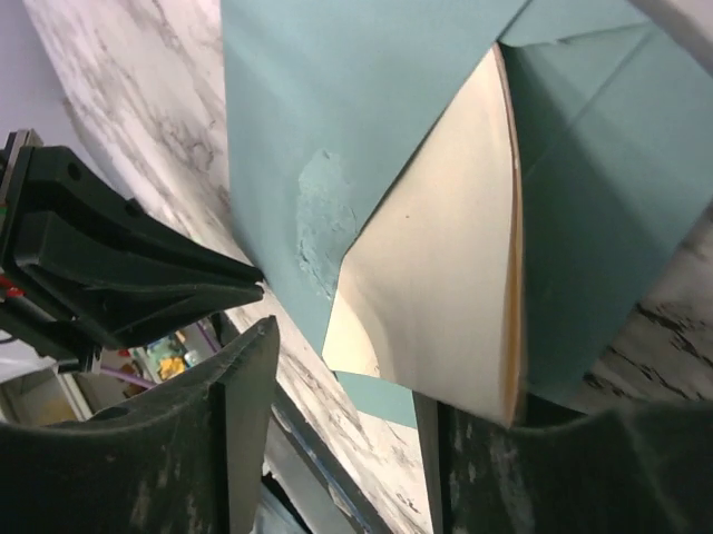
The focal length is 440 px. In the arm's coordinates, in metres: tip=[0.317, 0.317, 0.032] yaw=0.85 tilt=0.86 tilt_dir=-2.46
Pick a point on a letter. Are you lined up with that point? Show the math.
Letter: pixel (446, 279)
Going straight down, the gripper lands at: (363, 313)
Error right in the image ~ 0.036 m
Error up in the image ~ 0.047 m
Image right, in the arm's axes = (cos(yaw), sin(yaw)) = (cos(0.85), sin(0.85)) = (0.660, 0.751)
Image up, in the arm's axes = (-sin(yaw), cos(yaw)) = (-0.751, 0.660)
Move = error right * image right + error up * image up = 0.036 * (0.660, 0.751) + 0.047 * (-0.751, 0.660) = (-0.012, 0.058) m
New position = tip + move = (0.317, 0.317) + (-0.012, 0.058) = (0.305, 0.375) m
Length of the move = sqrt((-0.012)**2 + 0.058**2) = 0.059 m
Lined up (within 0.02 m)? 0.059 >= 0.02, so no
